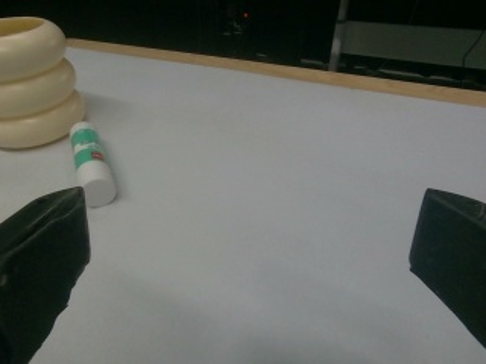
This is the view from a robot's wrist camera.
the glue stick real width ... 2.2 cm.
the glue stick distance from lens ... 23.7 cm.
